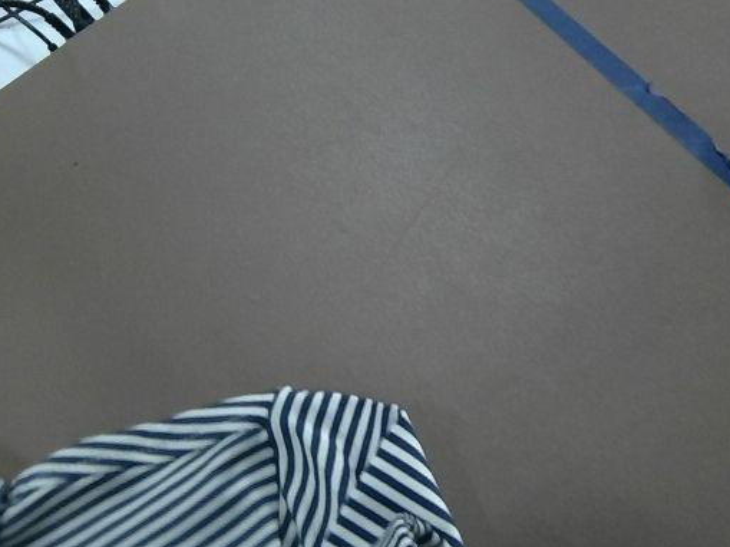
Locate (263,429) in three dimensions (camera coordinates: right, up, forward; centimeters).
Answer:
(-3.9, -5.9, 25.0)

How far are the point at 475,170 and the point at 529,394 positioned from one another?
9.7 cm

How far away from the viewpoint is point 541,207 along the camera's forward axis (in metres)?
0.264

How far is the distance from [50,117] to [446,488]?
0.927ft

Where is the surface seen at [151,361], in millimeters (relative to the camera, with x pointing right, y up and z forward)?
(-91, -37, 283)

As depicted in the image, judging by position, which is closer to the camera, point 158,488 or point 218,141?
point 158,488

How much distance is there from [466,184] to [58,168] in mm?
210

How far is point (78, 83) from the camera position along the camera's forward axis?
0.363 metres

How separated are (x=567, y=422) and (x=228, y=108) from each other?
215 millimetres

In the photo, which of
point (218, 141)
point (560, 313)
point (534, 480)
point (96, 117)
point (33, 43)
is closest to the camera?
point (534, 480)

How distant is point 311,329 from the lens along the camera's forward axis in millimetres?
269

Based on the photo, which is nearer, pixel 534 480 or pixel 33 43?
pixel 534 480

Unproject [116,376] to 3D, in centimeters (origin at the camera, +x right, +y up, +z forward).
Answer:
(-10.6, -4.4, 28.4)

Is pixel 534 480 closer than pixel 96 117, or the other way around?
pixel 534 480

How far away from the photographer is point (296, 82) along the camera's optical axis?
12.72 inches

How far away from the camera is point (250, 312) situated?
11.02 inches

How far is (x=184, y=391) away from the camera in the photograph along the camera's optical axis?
0.273m

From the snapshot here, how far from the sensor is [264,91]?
32.6 centimetres

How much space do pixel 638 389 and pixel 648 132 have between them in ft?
0.344

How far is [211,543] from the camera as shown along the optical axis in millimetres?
241

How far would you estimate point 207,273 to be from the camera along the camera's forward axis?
0.293 meters

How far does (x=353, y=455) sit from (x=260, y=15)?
0.765 feet

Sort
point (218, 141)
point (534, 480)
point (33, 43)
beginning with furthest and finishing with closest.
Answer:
1. point (33, 43)
2. point (218, 141)
3. point (534, 480)
